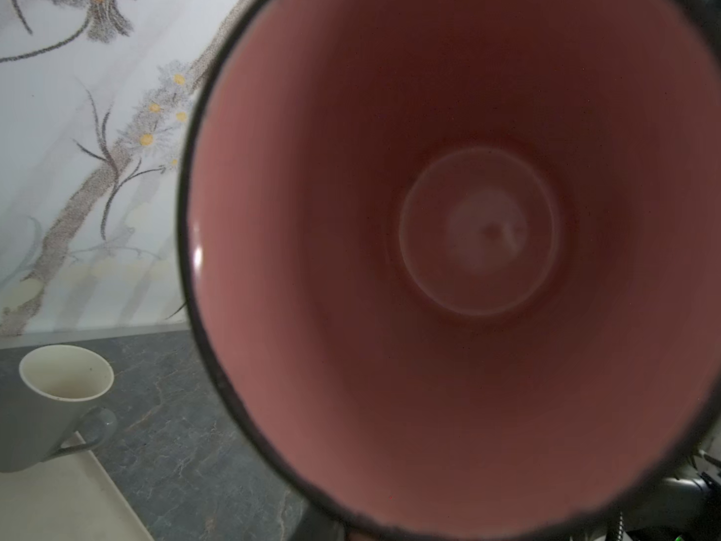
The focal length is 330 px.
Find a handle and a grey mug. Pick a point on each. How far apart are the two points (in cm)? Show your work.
Handle: pixel (112, 418), depth ≈ 45.9 cm
Grey mug: pixel (60, 385), depth ≈ 37.9 cm
Offset in the image plane ≈ 7.7 cm
Depth offset = 45.9 − 37.9 = 8.0 cm
Straight-line distance = √(offset in the image plane² + depth offset²) = √(7.7² + 8.0²) = 11.1 cm
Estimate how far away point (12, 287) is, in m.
0.46
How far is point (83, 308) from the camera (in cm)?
56.2
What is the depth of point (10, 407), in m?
0.33
